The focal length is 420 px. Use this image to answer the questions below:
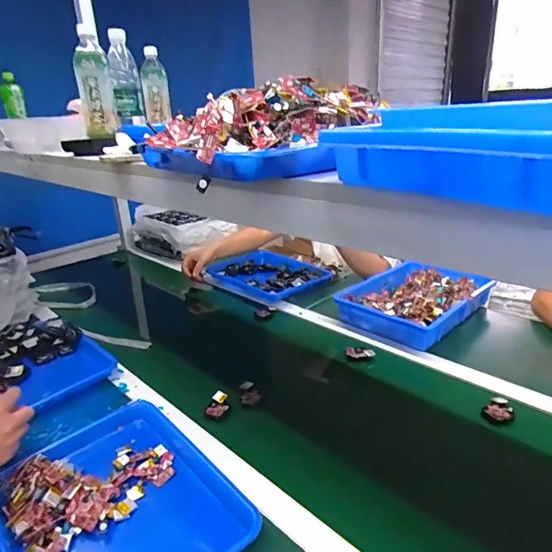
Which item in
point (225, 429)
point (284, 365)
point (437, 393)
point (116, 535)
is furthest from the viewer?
point (284, 365)

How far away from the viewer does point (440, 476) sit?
742mm

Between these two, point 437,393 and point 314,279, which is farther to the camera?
point 314,279

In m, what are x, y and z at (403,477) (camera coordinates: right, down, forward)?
(0.226, 0.357, 0.743)

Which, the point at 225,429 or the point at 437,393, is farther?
the point at 437,393

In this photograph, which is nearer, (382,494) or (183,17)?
(382,494)

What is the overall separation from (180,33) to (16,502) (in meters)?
1.46

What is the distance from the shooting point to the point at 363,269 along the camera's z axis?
1106mm

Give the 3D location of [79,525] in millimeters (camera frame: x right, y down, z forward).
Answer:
(-241, 306, 513)

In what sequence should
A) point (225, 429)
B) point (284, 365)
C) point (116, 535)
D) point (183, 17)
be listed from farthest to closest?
point (183, 17), point (284, 365), point (225, 429), point (116, 535)

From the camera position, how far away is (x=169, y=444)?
636mm

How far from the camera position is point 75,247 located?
1873 millimetres

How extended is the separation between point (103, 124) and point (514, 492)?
0.97m

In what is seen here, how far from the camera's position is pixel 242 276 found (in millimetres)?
1232

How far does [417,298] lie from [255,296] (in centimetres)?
39.5

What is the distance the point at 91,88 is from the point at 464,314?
0.87 meters

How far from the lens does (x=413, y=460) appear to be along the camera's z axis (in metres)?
0.75

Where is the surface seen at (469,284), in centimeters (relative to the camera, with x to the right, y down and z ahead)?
(47.2, 2.0, 102.4)

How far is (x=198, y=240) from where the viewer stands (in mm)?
1400

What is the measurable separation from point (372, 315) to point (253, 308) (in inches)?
12.00

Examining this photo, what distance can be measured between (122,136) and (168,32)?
3.151 feet

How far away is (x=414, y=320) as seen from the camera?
88.4 centimetres

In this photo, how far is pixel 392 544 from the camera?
70.9 centimetres
